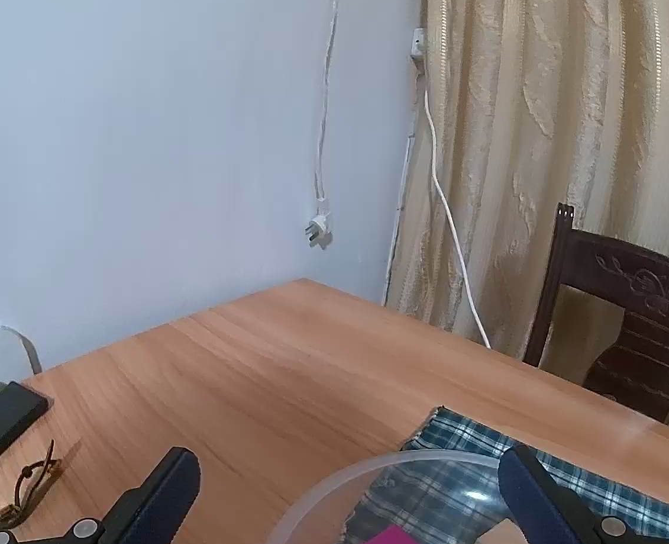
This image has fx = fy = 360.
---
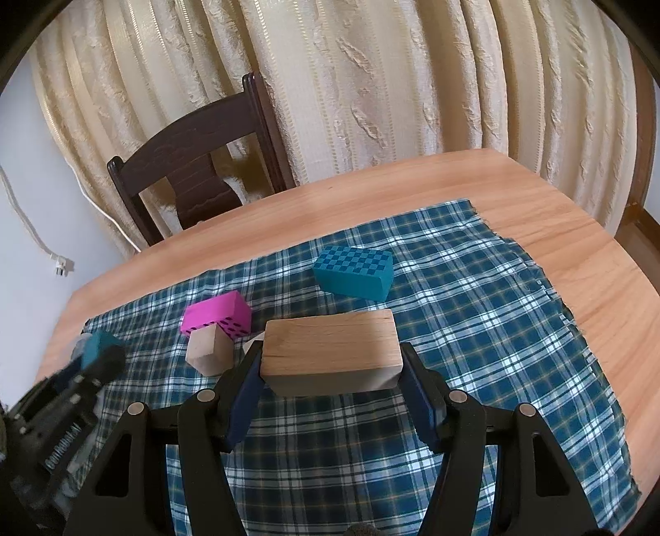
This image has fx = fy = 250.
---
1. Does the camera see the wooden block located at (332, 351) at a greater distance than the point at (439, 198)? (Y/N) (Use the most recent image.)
N
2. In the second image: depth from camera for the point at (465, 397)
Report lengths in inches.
2.8 inches
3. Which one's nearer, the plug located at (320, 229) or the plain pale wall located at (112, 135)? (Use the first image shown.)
the plain pale wall
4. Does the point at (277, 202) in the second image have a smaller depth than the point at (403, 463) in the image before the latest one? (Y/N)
N
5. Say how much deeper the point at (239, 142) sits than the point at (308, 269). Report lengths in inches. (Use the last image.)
11.7 inches
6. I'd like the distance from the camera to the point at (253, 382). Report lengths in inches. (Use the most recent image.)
3.6 inches
